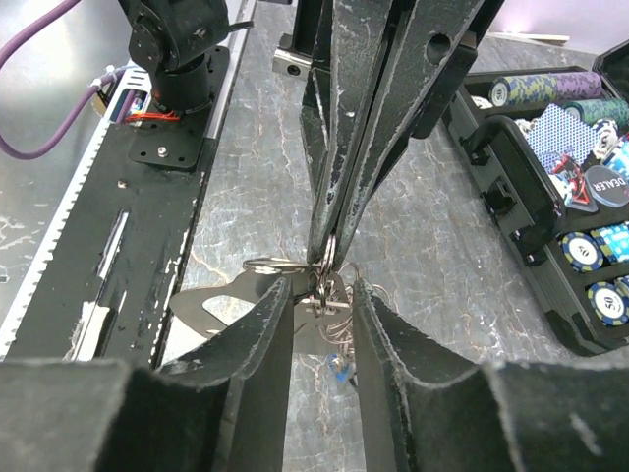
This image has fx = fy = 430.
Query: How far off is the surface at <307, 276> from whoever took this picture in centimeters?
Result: 15.1 cm
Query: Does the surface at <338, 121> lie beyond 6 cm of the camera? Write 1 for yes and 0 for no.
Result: 1
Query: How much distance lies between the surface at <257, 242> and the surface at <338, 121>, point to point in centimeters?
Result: 29.4 cm
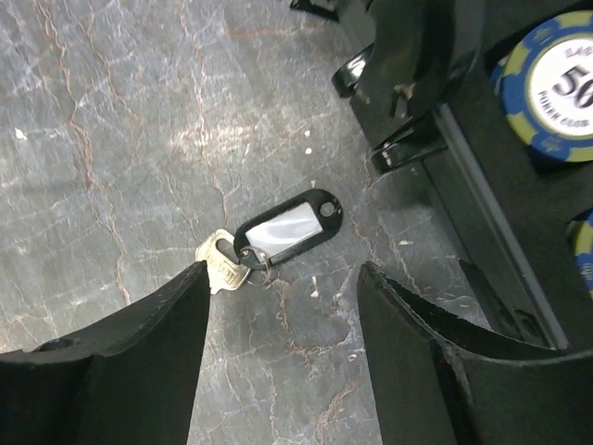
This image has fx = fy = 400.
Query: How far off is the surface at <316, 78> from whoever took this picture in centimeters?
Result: 16.9 cm
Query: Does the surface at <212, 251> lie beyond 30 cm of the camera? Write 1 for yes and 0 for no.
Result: 0
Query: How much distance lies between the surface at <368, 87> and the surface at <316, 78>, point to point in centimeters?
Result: 7.1 cm
